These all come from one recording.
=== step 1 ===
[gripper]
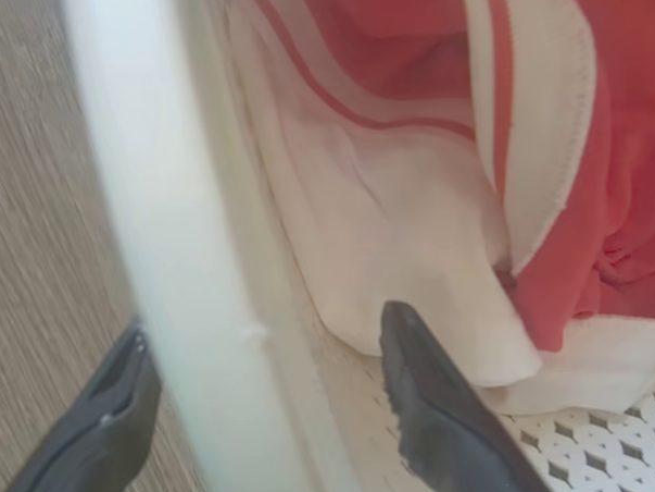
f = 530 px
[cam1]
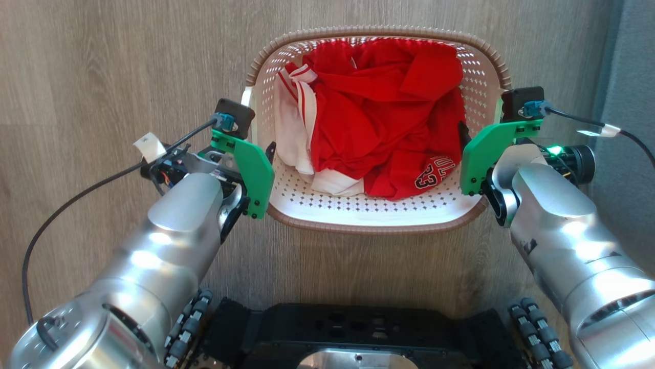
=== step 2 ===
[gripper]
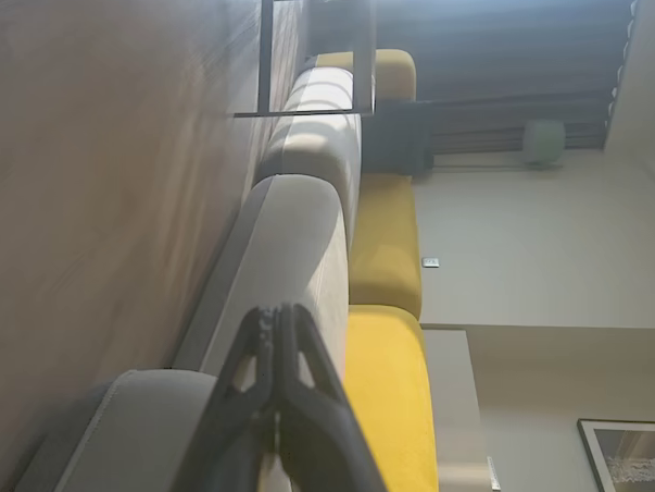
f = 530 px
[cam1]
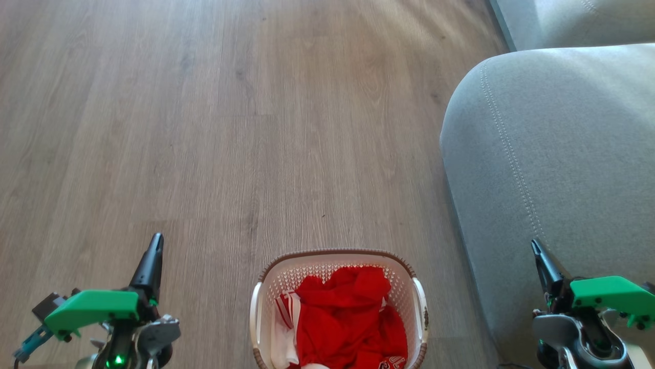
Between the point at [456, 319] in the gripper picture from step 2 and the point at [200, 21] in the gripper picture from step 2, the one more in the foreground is the point at [200, 21] in the gripper picture from step 2.
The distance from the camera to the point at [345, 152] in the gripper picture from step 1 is 159 millimetres.
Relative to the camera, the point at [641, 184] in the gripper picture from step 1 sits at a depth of 157 millimetres.
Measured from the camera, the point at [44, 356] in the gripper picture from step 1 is 225 millimetres away.
